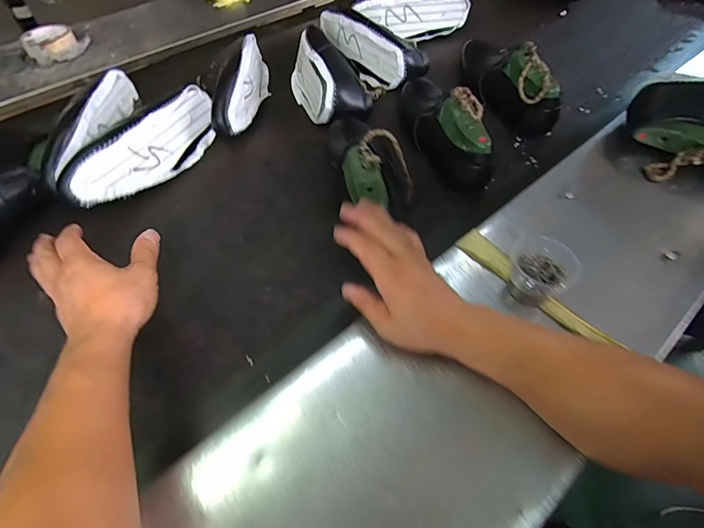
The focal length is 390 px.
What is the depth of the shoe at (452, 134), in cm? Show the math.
Edges: (421, 77), (482, 188)
True size across the view ≈ 19.1 cm
Size in the image = √((482 − 421)² + (188 − 77)²) = 127 px
Distance from the camera = focal length × true size / size in the image = 390 × 19.1 / 127 = 58.7 cm
